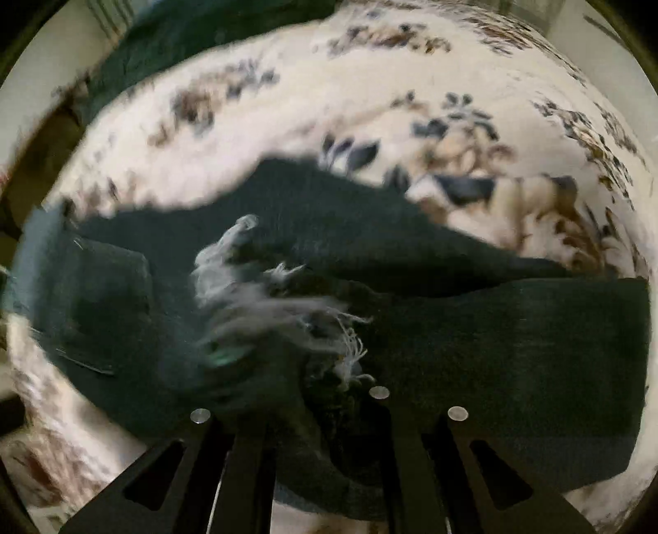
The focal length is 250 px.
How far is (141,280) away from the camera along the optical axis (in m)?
0.141

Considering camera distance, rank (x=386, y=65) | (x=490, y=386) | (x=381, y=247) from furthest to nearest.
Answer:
1. (x=386, y=65)
2. (x=381, y=247)
3. (x=490, y=386)

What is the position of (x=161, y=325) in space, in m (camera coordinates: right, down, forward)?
(-0.100, 0.029, 0.126)

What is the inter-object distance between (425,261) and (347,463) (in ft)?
0.341

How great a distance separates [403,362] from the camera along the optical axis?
0.104m

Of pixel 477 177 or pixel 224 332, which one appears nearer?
pixel 224 332

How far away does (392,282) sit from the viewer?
12.3 centimetres

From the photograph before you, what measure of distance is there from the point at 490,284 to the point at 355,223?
8.4 centimetres

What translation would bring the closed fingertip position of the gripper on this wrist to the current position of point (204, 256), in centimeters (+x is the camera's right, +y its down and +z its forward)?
(-7.4, -4.9, 0.6)

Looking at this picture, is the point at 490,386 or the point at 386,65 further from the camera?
the point at 386,65

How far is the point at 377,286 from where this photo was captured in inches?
4.84

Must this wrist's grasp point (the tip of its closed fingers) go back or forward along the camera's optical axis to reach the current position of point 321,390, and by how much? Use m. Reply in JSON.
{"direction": "back", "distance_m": 0.031}

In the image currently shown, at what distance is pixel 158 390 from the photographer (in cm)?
10.5

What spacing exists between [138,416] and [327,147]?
23.2cm

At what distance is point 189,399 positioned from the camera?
9.9 cm

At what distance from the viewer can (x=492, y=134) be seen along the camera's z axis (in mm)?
175

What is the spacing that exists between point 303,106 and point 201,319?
0.739 feet

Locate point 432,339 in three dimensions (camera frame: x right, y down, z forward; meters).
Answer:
(0.048, 0.028, 0.108)

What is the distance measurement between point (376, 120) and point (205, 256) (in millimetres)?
186

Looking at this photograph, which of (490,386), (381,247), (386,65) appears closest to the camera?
(490,386)

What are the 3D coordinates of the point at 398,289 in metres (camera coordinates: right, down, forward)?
(0.034, 0.006, 0.122)

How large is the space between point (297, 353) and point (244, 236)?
7.7cm

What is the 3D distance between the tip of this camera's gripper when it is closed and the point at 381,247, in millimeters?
58

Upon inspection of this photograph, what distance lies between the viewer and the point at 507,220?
0.145 meters

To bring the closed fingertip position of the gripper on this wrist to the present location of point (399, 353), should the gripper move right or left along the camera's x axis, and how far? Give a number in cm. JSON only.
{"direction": "right", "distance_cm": 3.0}

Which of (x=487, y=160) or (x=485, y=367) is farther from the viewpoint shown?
(x=487, y=160)

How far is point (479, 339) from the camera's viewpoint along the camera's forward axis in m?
0.104
